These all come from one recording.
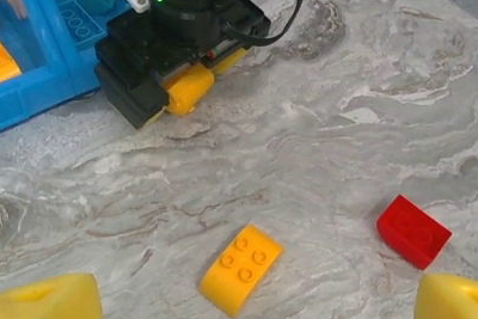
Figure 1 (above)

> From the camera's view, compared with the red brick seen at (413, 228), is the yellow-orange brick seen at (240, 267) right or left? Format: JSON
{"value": "left"}
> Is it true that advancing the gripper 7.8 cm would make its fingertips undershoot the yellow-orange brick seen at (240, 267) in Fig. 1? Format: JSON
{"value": true}
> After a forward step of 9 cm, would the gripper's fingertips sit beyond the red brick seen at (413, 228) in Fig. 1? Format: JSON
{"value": false}
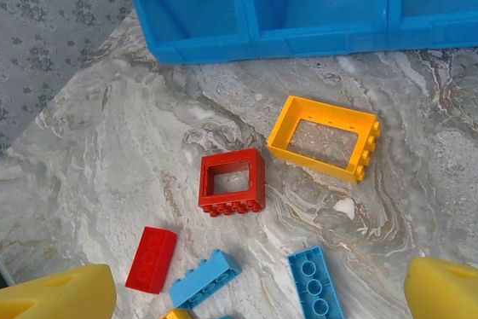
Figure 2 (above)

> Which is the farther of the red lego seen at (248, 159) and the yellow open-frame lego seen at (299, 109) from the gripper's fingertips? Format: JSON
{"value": "yellow open-frame lego"}
